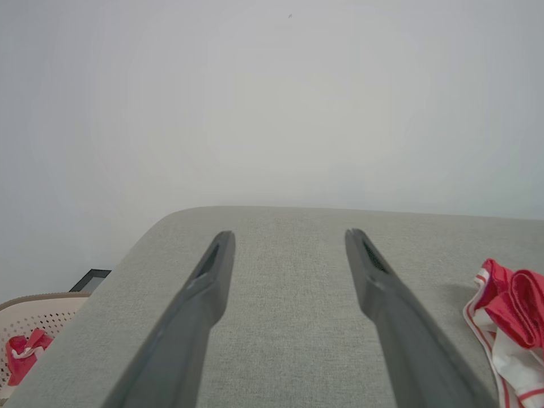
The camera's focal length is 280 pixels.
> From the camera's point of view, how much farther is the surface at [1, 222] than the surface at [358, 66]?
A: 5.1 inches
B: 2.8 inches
A
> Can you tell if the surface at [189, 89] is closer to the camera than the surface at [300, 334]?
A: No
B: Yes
A
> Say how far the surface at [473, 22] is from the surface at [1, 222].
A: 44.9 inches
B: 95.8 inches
A
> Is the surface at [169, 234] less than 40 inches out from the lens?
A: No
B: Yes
B
